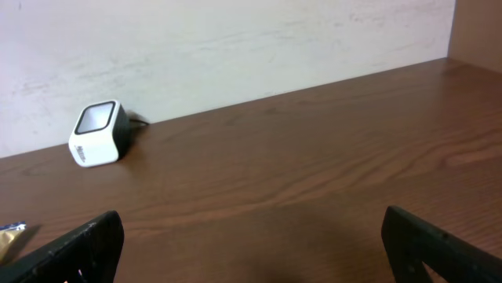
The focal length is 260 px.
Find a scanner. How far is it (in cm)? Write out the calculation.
Pixel: (100, 134)
Opposite edges: (68, 141), (129, 126)
Size in pixels = √((129 - 68)² + (141 - 126)²) = 63 px
Real size ≈ 11.6 cm
Depth = focal length · real size / size in pixels = 260 · 11.6 / 63 = 47.9 cm
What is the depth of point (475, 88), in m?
0.45
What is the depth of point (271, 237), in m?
0.27
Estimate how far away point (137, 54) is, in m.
0.52
